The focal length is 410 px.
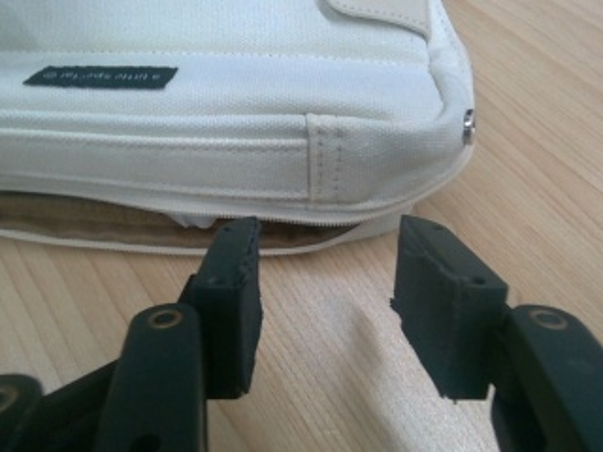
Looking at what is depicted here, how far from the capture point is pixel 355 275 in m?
0.147

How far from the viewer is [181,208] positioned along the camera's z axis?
0.350 feet

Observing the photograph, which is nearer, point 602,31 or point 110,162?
point 110,162

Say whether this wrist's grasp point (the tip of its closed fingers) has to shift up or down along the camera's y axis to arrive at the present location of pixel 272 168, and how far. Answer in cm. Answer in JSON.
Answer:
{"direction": "up", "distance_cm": 2.2}

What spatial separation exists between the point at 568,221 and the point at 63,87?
17.6cm

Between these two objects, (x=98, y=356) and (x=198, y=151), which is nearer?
(x=198, y=151)

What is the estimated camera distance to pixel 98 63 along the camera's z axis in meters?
0.104

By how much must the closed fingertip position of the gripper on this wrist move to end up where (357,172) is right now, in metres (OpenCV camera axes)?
(0.009, -0.021, 0.000)

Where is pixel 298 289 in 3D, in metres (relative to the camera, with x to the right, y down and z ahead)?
(-0.001, 0.022, 0.144)

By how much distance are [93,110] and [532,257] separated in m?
0.152

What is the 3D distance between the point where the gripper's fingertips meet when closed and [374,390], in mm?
52

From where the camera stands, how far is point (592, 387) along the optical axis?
5.3 centimetres

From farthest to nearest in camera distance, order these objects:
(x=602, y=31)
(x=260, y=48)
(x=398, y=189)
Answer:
(x=602, y=31) > (x=260, y=48) > (x=398, y=189)

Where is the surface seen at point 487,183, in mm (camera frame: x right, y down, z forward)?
(73, -17, 163)

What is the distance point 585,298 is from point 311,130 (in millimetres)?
115

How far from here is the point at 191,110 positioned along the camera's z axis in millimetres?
107

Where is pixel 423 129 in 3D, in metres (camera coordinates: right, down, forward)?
(0.033, -0.026, 0.111)

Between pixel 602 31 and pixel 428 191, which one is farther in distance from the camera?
pixel 602 31

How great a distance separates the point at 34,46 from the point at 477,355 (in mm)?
145

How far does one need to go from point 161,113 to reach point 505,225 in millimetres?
127

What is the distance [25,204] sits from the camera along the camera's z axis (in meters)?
0.151

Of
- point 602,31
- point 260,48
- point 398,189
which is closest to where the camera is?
point 398,189

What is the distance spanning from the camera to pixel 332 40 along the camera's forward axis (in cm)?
12.9

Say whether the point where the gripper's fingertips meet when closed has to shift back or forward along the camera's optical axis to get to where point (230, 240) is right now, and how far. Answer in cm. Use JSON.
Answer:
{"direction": "back", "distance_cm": 2.6}

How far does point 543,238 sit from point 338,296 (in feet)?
0.263

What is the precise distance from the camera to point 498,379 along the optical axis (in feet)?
0.227

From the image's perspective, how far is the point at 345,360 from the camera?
134 millimetres
